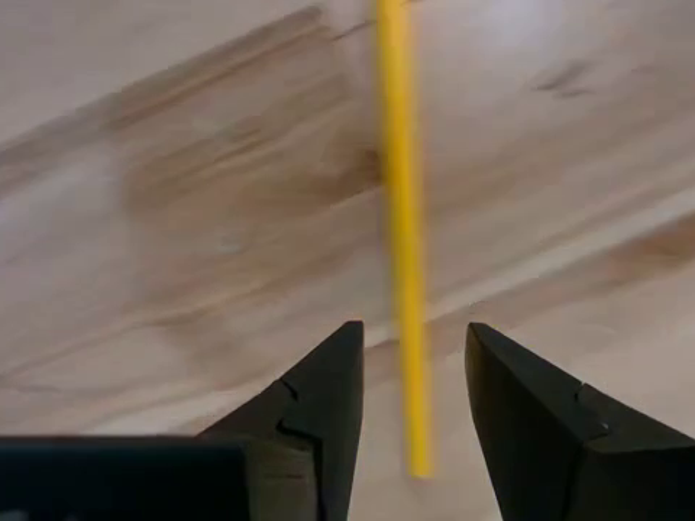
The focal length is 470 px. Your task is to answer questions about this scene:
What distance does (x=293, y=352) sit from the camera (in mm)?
140

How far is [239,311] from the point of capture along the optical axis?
0.438 ft

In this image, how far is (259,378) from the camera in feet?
0.468

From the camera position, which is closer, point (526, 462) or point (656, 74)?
point (526, 462)

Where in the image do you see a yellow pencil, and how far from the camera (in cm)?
(403,217), 12.4 cm

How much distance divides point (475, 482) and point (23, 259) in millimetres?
159

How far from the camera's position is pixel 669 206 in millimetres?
130

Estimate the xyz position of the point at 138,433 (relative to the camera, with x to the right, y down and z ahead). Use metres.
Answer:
(-0.064, 0.053, 0.148)

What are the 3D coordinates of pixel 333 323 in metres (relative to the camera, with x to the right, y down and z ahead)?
(-0.004, 0.018, 0.137)

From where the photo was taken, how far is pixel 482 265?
0.436 feet

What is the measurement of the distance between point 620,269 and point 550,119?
0.053 metres

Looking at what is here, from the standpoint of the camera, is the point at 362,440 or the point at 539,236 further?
the point at 362,440

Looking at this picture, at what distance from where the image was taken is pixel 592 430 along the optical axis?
0.192 feet

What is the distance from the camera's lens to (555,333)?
144 millimetres

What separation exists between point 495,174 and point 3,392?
0.151m

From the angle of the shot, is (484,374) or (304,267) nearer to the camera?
(484,374)

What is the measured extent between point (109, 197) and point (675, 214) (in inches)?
6.12

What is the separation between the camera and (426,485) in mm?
166
